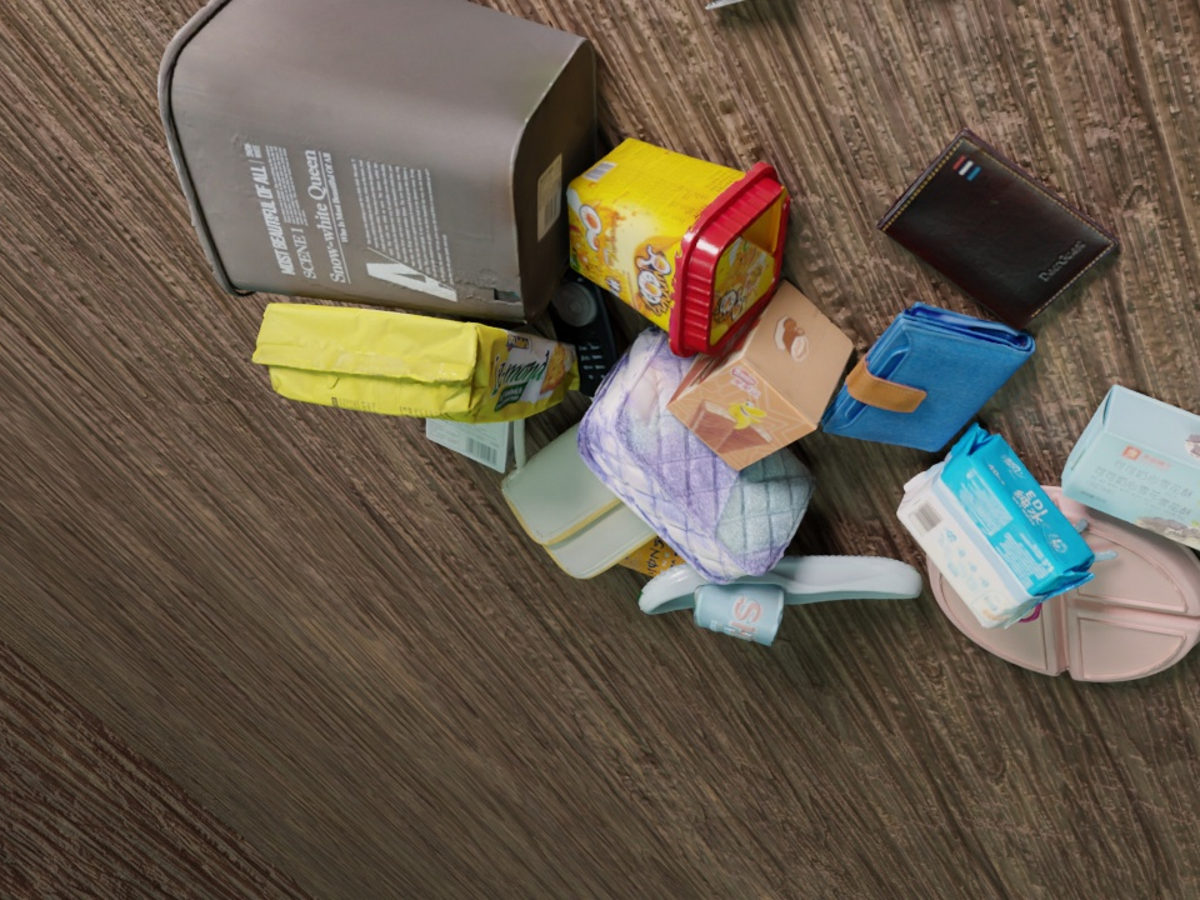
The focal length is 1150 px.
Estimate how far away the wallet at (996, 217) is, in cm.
72.8
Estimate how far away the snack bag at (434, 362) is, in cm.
83.4
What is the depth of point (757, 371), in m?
0.807
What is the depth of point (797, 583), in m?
0.954
